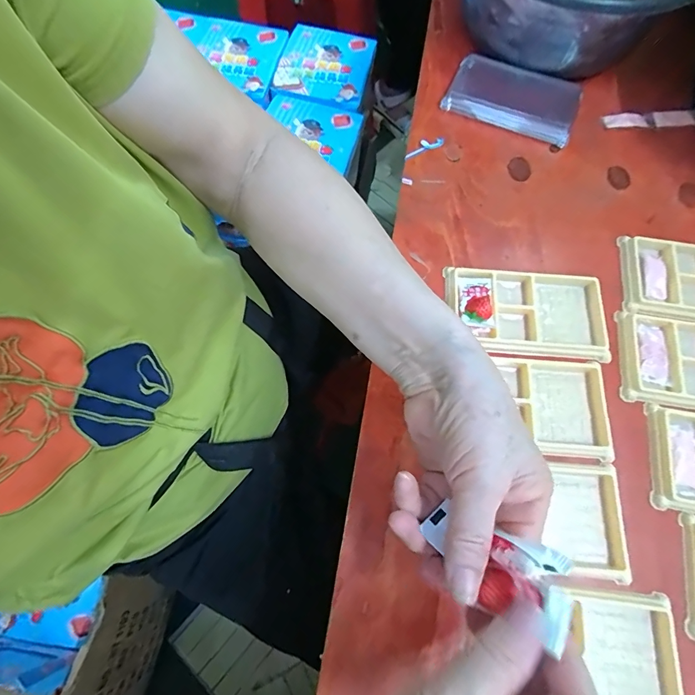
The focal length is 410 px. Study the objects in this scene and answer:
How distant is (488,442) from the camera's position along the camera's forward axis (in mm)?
206

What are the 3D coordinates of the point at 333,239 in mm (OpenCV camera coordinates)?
(-9, -71, 268)

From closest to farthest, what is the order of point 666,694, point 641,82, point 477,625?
point 477,625, point 666,694, point 641,82

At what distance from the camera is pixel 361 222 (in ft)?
0.89

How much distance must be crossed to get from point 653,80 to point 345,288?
446 mm

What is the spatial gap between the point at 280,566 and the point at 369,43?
79.9 centimetres

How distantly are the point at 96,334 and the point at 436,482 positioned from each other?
21.0 centimetres

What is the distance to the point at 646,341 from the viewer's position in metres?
0.34

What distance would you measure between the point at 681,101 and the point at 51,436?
0.64 meters

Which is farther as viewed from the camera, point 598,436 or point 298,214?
point 598,436

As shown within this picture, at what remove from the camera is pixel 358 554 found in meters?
0.30

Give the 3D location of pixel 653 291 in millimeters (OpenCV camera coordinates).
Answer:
(274, -51, 365)

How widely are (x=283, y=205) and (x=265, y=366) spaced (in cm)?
15.4

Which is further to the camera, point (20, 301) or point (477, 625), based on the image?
point (477, 625)

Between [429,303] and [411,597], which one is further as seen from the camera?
[411,597]

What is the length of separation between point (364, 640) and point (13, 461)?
0.23m

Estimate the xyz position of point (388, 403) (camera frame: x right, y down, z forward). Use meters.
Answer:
(0.034, 0.046, 0.332)

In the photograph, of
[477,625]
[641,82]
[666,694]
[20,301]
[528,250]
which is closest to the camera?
[20,301]

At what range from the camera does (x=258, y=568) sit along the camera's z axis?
44.5 cm

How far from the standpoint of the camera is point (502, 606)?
203 millimetres

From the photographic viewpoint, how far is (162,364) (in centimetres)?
26.1

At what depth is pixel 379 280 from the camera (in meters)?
0.26

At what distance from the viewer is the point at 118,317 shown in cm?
22.3
